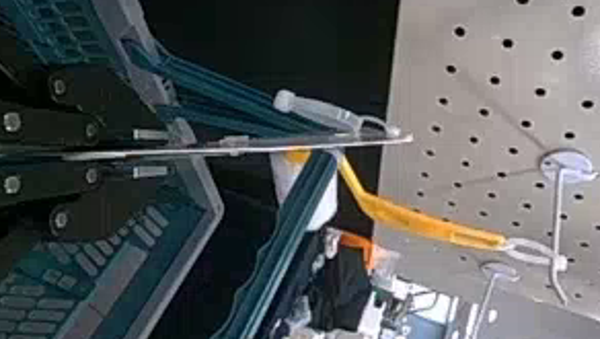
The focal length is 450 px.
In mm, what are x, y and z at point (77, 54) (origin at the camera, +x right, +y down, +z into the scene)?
(-129, -68, 274)

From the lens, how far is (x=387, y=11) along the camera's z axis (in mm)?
295

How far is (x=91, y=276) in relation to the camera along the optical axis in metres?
0.362

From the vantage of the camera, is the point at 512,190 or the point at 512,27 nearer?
the point at 512,27

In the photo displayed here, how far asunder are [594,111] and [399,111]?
0.428ft

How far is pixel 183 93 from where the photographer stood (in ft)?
0.893

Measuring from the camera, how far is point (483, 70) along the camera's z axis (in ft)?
0.889

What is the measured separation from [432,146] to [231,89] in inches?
7.04

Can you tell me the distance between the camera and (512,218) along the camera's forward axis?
0.367m

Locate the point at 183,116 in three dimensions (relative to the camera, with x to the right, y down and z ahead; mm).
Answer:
(-67, -32, 271)

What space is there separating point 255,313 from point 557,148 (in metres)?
0.235

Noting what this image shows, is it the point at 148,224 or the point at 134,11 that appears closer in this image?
the point at 134,11

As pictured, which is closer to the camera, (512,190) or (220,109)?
(220,109)

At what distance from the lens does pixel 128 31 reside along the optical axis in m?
0.232

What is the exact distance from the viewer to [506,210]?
362mm

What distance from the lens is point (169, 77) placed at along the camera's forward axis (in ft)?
0.802

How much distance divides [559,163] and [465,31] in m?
0.120
